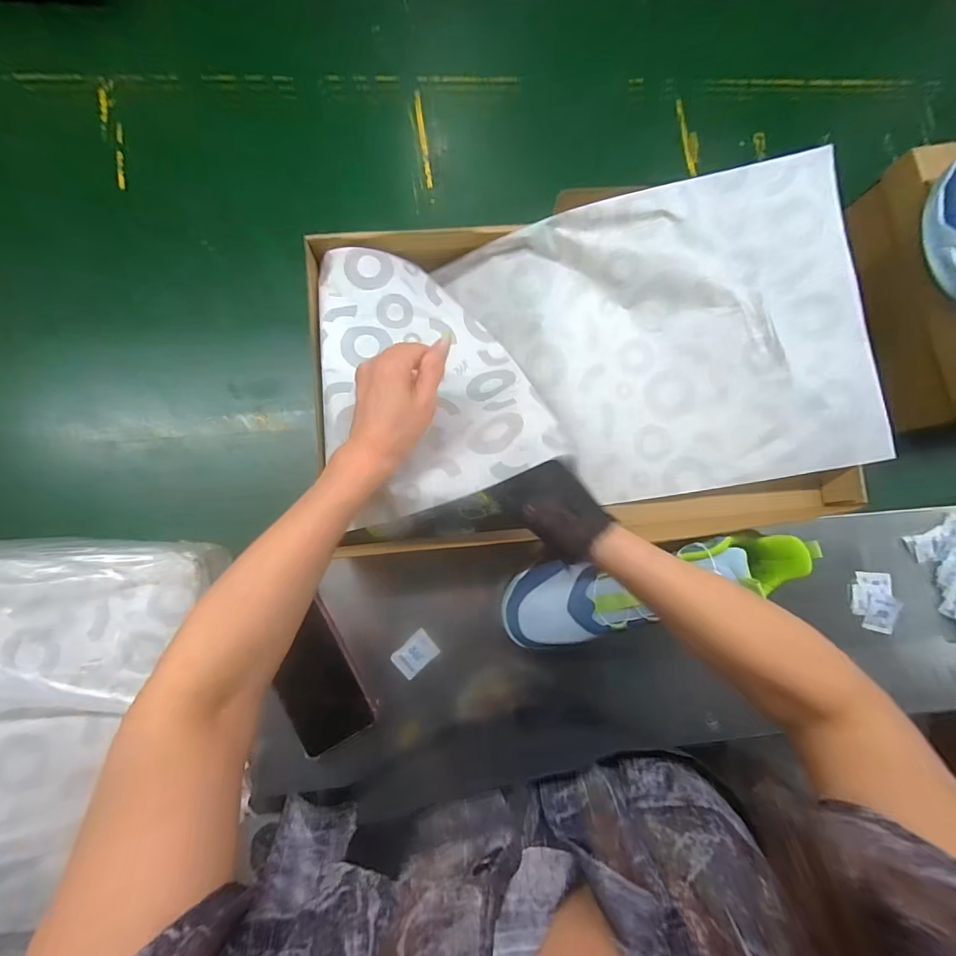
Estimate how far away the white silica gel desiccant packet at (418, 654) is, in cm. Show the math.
Endpoints: (397, 670), (432, 638)
True span ≈ 5.0 cm
Apparent span = √((432 - 397)² + (670 - 638)²) = 47 px
Focal length ≈ 460 px
Depth = focal length × true span / apparent span = 460 × 5.0 / 47 = 48.9 cm
